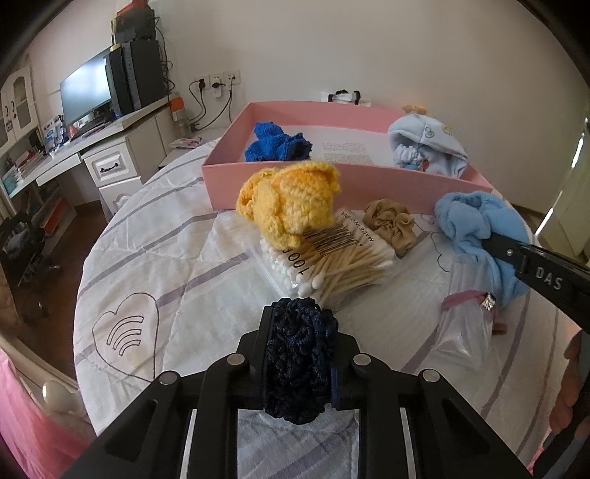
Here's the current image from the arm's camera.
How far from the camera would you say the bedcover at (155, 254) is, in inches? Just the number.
8.0
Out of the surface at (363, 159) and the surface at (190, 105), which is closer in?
surface at (363, 159)
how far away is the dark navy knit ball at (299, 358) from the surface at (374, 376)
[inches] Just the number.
1.2
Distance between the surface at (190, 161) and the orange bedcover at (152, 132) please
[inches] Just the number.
Orange bedcover not visible.
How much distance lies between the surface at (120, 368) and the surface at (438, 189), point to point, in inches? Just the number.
13.7
